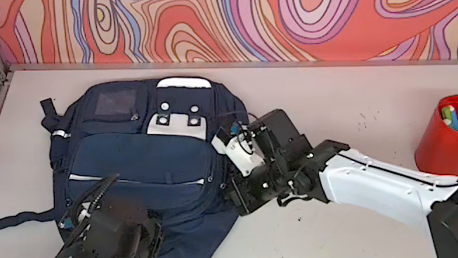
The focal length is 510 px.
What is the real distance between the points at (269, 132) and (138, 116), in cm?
33.3
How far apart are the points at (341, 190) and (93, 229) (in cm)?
31.4
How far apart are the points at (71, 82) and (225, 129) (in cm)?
58.6
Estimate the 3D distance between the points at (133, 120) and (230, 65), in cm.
36.6
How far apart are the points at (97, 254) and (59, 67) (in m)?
0.77
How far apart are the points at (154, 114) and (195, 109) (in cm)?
8.1
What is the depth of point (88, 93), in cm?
108.8
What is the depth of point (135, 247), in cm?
65.3
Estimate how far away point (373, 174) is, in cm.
62.5
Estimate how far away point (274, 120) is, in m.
0.76
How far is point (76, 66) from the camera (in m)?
1.27
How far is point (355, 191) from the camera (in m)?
0.65
